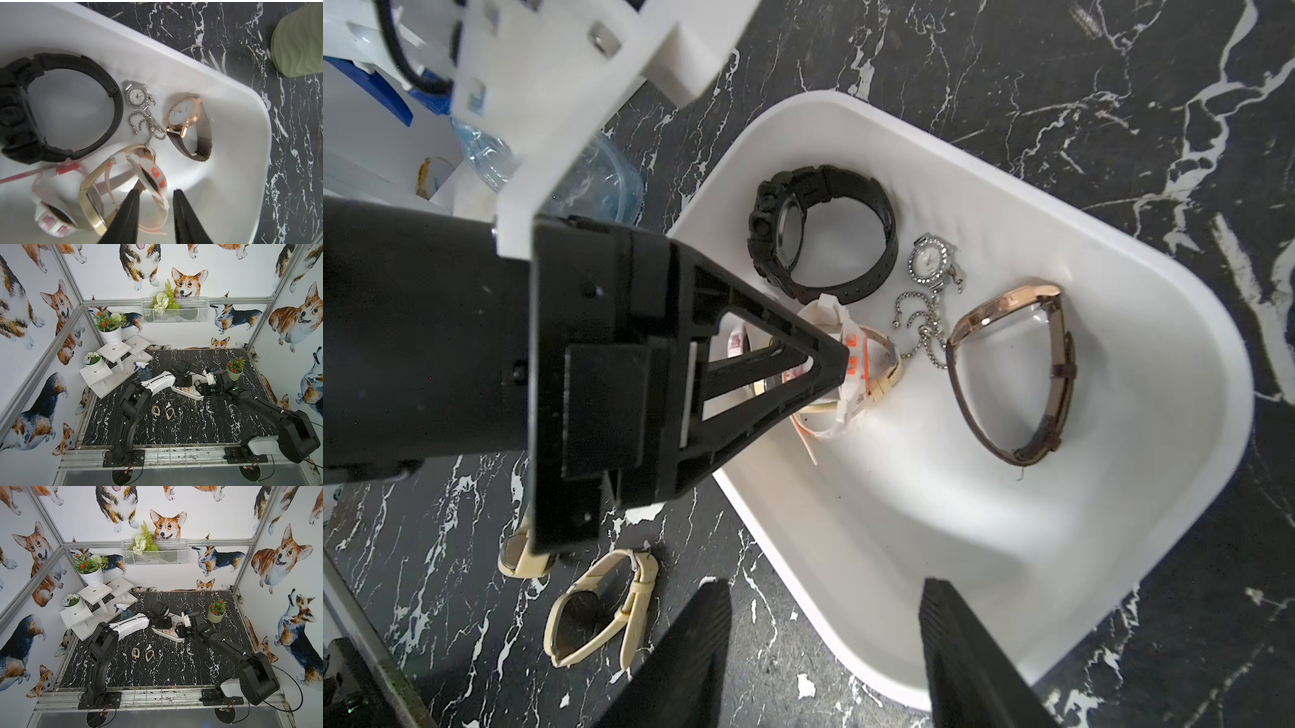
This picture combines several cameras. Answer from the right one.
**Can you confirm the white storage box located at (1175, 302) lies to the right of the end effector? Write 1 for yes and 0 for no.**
1

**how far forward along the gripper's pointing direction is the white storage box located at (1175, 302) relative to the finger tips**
The white storage box located at (1175, 302): 6.6 centimetres.

